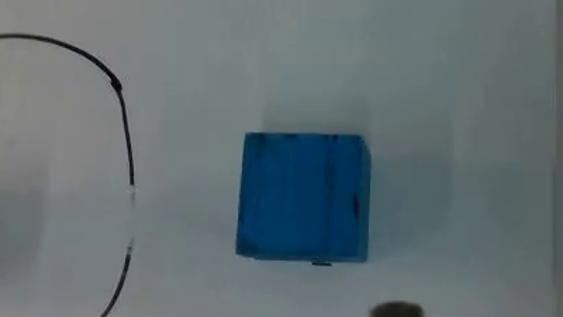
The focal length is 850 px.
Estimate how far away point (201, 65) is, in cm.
41.6
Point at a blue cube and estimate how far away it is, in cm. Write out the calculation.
Pixel: (306, 182)
Edge pixels: (302, 259), (305, 134)
Apparent span = √((305 - 302)² + (259 - 134)²) = 125 px
Physical span ≈ 5.0 cm
Depth = focal length · physical span / apparent span = 850 · 5.0 / 125 = 34.0 cm
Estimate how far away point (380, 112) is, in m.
0.40
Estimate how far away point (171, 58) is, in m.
0.42
